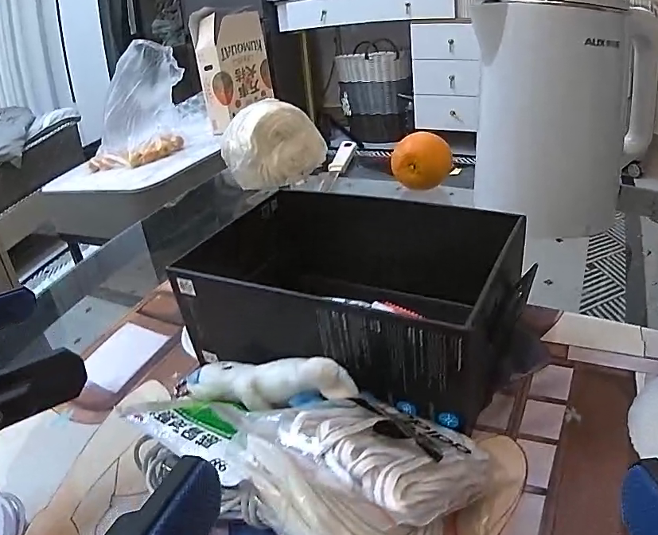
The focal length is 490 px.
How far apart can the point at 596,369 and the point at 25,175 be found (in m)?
1.978

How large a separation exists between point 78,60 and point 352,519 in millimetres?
3601

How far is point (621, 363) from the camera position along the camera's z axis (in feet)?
0.818

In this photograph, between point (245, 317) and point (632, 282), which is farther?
point (632, 282)

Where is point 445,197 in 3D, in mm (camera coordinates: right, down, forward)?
(120, -75, 502)

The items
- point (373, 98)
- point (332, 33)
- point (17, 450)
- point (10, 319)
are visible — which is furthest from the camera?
point (332, 33)

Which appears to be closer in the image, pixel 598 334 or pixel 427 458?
pixel 427 458

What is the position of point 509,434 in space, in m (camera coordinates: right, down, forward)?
(0.089, 0.083, 0.222)

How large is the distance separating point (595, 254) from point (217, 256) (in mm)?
298

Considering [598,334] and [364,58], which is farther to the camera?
[364,58]

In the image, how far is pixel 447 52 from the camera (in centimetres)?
183.0

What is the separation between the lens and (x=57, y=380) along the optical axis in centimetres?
15.2

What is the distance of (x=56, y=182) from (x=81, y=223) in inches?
8.36

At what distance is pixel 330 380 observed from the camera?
0.639 feet

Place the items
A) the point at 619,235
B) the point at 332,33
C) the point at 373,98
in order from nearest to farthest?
the point at 619,235, the point at 373,98, the point at 332,33

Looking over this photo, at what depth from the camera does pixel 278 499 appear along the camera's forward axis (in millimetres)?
167

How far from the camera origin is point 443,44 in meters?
1.819

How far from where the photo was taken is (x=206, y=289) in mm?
260

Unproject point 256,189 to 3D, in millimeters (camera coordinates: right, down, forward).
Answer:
(-90, -95, 590)

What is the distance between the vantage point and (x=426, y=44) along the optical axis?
6.077 feet

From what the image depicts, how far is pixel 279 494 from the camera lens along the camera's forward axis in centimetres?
16.8

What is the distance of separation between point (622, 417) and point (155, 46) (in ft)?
4.093

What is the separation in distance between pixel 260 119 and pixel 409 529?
498 mm
